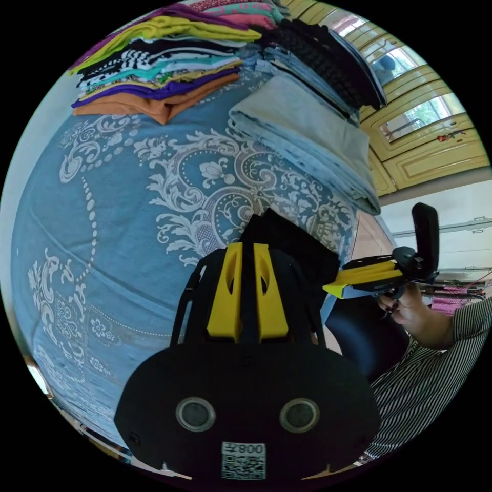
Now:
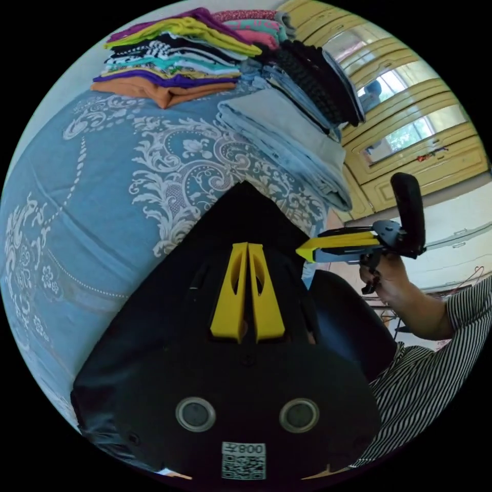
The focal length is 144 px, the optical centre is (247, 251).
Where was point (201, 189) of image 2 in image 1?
[232, 225]
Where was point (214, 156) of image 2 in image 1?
[237, 179]
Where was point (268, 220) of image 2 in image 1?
[301, 245]
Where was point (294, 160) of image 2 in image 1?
[322, 169]
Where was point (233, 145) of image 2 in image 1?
[255, 158]
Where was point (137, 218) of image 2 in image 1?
[175, 267]
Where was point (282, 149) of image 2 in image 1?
[308, 158]
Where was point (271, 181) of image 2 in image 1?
[300, 196]
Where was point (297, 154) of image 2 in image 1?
[326, 162]
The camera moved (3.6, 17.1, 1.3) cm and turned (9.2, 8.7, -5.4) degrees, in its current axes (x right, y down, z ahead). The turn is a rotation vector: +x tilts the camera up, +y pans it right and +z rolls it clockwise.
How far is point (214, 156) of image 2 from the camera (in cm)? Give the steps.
Same point in image 1: (237, 179)
Lens distortion: too large to triangulate
Depth by eye ≈ 43.3 cm
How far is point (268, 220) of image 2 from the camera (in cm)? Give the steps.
Same point in image 1: (301, 245)
Lens distortion: small
With the camera's turn undone = (301, 245) rotated by (-9.2, -8.7, 5.4) degrees = (277, 272)
Parallax in y = 272 - 220 = 52 px
Pixels from centre = 272 - 251 = 21 px
Depth = (focal length × move down - pixels from centre × move ahead) / parallax = (144 × 17.1 - 21 × 1.3) / 52 = (2462.4 - 27.3) / 52 = 2435.1 / 52 = 46.8 cm
